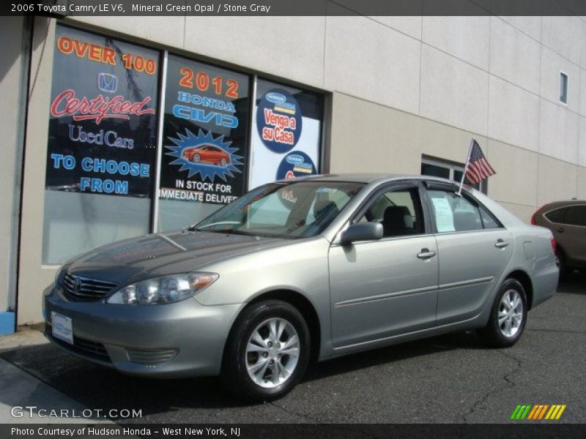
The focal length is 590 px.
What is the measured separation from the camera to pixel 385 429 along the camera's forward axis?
369cm

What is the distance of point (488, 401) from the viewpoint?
14.0ft

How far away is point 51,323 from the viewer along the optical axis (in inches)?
162

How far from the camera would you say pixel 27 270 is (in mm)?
6223

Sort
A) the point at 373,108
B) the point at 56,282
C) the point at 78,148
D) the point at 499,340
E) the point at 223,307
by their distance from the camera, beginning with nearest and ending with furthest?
the point at 223,307 < the point at 56,282 < the point at 499,340 < the point at 78,148 < the point at 373,108

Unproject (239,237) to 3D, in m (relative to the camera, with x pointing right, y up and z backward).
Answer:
(-0.41, -0.14, -4.48)

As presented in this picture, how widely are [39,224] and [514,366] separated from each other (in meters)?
4.92

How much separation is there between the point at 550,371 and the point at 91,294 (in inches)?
150

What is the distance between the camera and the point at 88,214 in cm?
696

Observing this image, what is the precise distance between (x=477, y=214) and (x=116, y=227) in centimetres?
421

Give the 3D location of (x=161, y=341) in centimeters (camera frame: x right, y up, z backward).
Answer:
(-78, -72, -353)

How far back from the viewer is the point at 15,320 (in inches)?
238

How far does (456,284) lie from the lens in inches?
203

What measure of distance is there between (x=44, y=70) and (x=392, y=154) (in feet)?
21.0

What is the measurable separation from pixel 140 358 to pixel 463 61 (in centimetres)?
1103

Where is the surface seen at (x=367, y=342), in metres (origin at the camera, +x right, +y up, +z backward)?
(0.56, -0.93, -4.50)

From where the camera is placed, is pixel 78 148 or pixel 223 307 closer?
pixel 223 307

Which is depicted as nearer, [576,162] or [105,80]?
[105,80]

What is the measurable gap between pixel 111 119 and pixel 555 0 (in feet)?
44.6

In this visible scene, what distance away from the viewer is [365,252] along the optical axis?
4.48 metres

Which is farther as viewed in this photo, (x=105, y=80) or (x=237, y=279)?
(x=105, y=80)

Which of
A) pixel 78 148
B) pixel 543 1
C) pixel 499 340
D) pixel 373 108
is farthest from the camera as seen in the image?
pixel 543 1

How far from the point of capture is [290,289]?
399 centimetres
